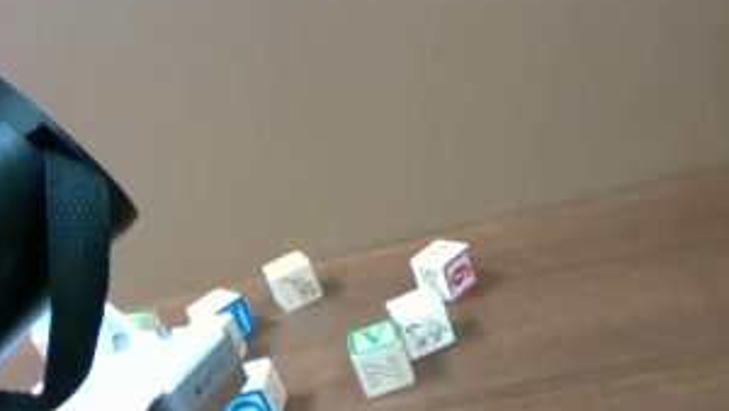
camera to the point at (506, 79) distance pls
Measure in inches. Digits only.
23.1
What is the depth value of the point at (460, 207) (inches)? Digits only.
24.9
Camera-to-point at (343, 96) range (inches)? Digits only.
23.9
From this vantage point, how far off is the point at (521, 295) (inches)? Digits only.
19.9
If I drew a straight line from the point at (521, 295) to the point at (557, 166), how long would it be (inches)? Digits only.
5.7
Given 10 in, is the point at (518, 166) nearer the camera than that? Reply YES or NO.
NO
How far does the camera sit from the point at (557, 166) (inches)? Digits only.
23.9
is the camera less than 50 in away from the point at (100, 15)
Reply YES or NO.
YES
